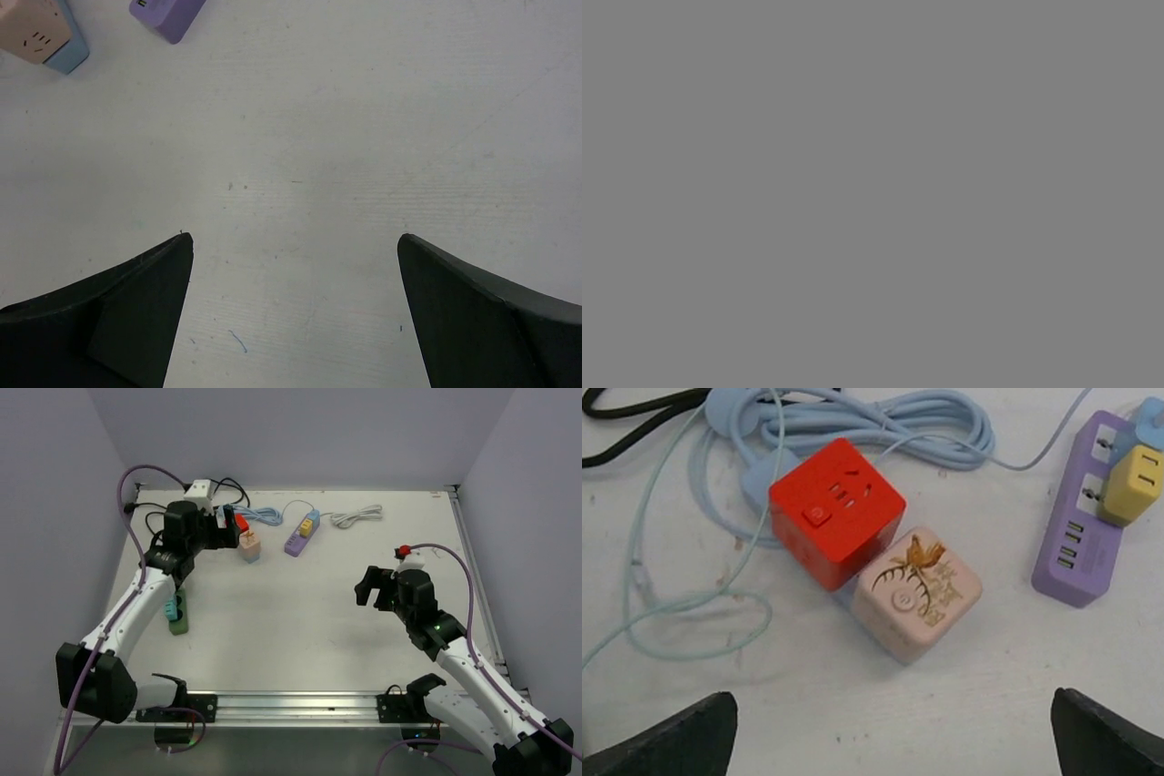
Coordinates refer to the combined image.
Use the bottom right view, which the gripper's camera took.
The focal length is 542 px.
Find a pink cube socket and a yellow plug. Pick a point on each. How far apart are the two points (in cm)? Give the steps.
Pink cube socket: pixel (916, 593), depth ≈ 30.1 cm
Yellow plug: pixel (1135, 486), depth ≈ 36.2 cm
Offset in the image plane ≈ 16.4 cm
Depth offset = 36.2 - 30.1 = 6.1 cm
Straight-line distance = √(offset in the image plane² + depth offset²) = √(16.4² + 6.1²) = 17.5 cm
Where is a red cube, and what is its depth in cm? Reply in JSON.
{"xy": [836, 511], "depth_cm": 30.5}
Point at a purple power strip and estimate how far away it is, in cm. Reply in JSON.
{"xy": [1081, 535], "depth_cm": 39.7}
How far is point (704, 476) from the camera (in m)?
0.387
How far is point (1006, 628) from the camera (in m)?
0.398
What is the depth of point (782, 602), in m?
0.373
